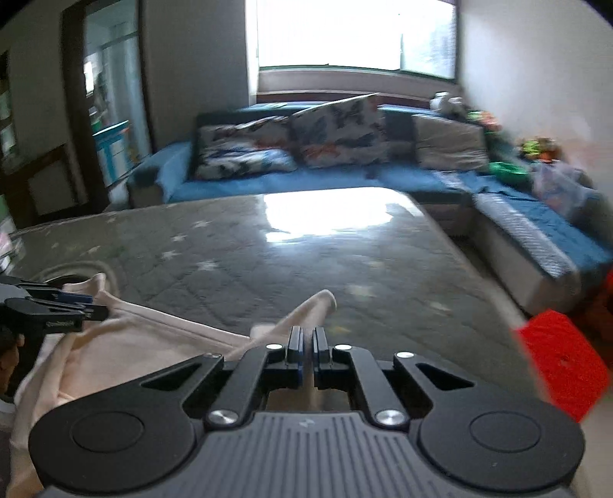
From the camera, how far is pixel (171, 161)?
53.6 inches
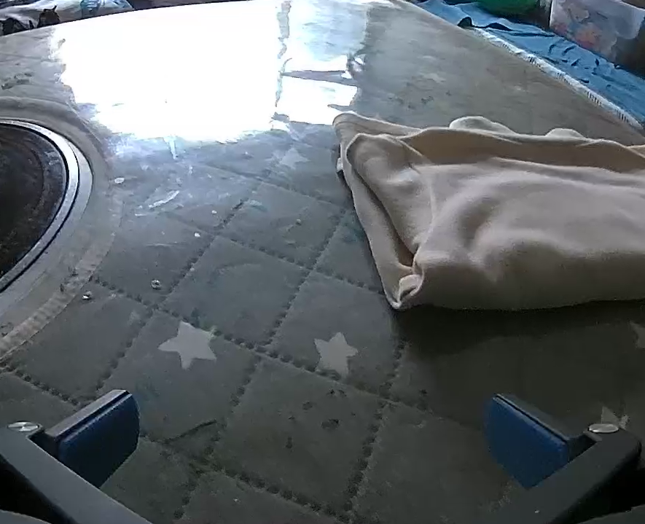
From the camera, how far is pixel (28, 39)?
19.9 inches
